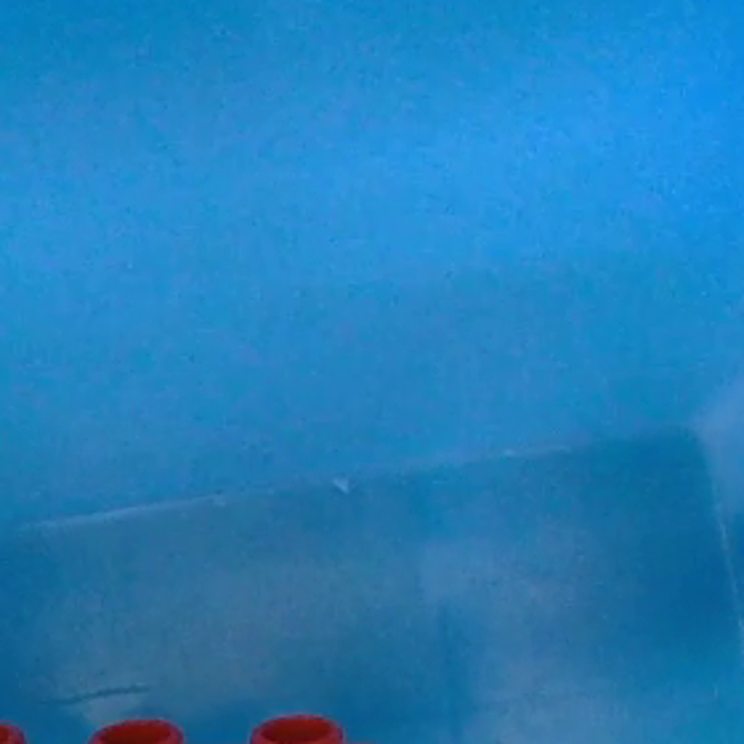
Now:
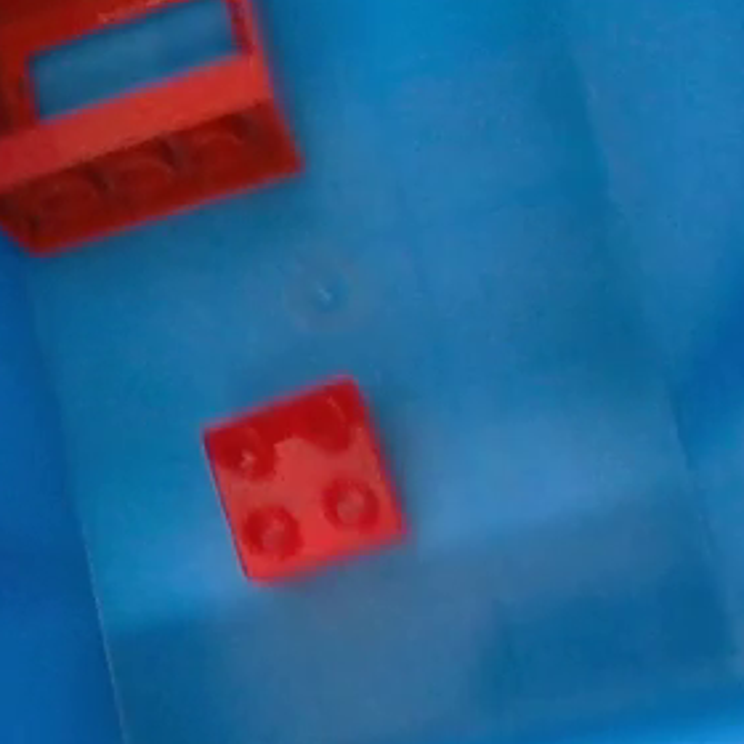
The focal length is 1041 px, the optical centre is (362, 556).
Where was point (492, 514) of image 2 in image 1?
out of view
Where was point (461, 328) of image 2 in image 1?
out of view
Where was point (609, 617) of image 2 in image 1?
out of view
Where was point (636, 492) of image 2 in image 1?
out of view
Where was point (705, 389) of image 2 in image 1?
out of view
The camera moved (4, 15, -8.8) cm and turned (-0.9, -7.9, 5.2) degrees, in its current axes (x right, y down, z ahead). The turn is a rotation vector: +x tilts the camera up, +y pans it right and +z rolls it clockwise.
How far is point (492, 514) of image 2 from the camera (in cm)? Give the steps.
Match in image 1: out of view, so can't triangulate
Estimated depth ≈ 20.9 cm
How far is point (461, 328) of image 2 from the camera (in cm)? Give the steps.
Match in image 1: out of view, so can't triangulate
Estimated depth ≈ 21.3 cm
